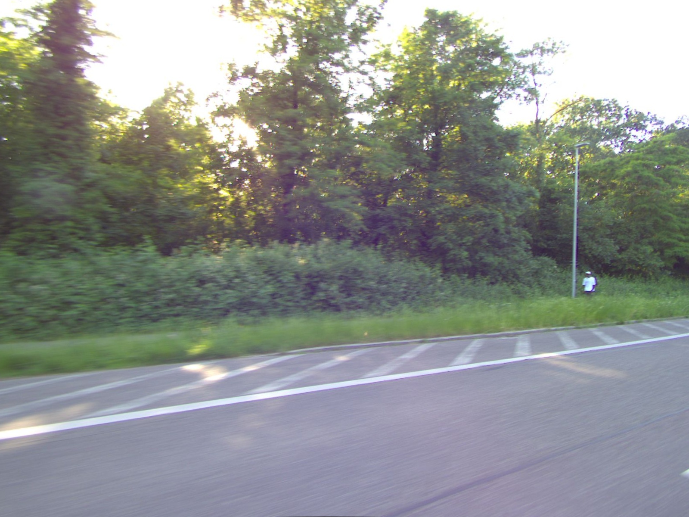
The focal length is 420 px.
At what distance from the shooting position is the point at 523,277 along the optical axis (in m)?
23.7

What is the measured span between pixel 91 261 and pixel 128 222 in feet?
20.1

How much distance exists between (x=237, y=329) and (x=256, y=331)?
0.41 metres

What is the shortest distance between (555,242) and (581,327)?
64.8ft

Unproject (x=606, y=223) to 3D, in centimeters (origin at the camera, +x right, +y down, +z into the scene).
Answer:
(2039, -262, 3378)

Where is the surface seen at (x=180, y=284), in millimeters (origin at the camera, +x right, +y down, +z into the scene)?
(-4888, 743, 12463)

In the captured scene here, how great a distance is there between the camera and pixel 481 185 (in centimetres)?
2107

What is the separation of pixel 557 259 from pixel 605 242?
4.06m

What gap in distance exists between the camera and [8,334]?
9.41 m

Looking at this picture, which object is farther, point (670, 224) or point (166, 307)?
point (670, 224)

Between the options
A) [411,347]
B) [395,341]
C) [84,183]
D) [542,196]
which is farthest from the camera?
[542,196]

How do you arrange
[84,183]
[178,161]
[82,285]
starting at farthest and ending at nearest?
1. [178,161]
2. [84,183]
3. [82,285]

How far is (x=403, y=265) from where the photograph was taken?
1917cm

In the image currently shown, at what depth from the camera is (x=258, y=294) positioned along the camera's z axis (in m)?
12.9

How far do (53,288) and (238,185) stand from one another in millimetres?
13773

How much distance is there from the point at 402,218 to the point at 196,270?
41.5 feet

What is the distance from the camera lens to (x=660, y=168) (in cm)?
3297

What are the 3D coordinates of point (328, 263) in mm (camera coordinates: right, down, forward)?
(-561, 147, 14899)

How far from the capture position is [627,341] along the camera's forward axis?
1048 cm

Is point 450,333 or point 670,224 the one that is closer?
point 450,333

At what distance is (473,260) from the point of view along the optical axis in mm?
22462

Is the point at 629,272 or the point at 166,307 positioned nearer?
the point at 166,307

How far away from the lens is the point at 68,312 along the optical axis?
10156mm
